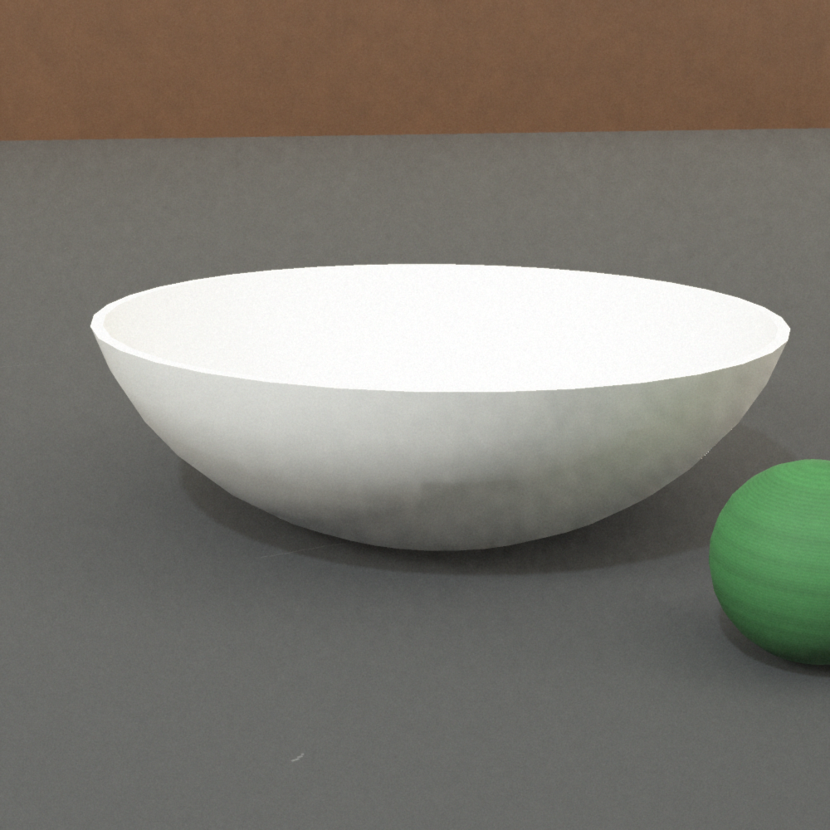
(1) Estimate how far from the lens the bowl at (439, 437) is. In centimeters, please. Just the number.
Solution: 24.9
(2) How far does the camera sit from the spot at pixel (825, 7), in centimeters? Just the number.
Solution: 384.5
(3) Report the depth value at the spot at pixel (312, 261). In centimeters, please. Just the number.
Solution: 81.5
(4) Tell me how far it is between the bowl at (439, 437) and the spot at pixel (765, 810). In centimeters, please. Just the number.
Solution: 9.5
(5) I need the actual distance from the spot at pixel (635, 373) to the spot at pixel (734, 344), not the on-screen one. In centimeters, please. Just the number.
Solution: 4.1
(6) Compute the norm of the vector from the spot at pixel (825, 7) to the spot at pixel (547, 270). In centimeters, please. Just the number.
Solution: 386.2
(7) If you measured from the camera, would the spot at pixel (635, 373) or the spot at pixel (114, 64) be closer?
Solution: spot at pixel (635, 373)
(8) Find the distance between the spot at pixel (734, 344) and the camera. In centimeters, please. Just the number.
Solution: 34.5
